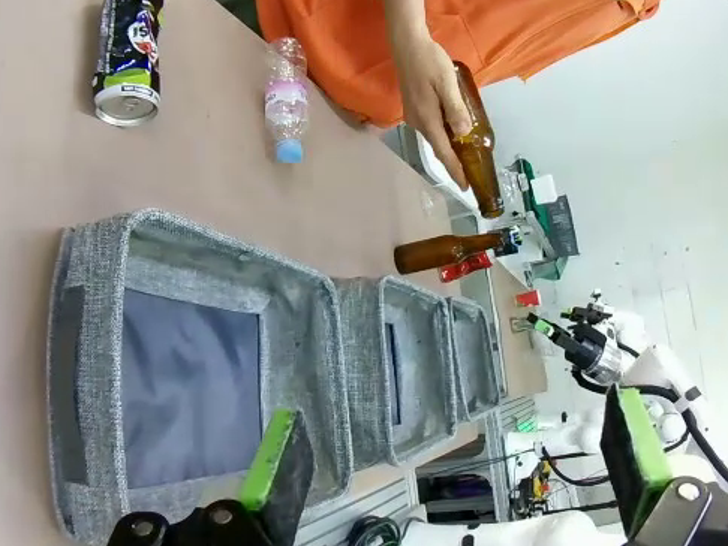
1. Estimate the camera's range to point (74, 89). In centimetres, please. A rough figure will do. Tell me briefly.
38 cm from the camera.
2. Point (562, 144) from point (343, 217), distance? In centimetres, please. A rough figure will do. Tell me briefly.
Approximately 295 cm.
3. need distance point (77, 328) to point (161, 246)
In centimetres, please. A rough figure will do. Tell me briefly.
About 10 cm, straight-line.
4. How far does point (333, 15) sit from point (74, 89)? In centimetres, please. A rough figure will do. Tell me briefly.
49 cm or so.
5. For this image, is the camera closer to point (161, 246) or not, when compared with point (333, 15)? (Y/N)
Y.
6. How far back from point (77, 328) is point (343, 217) along the optical axis? In centimetres, please. A rough figure will do. Tell me briefly.
I'd say 48 cm.
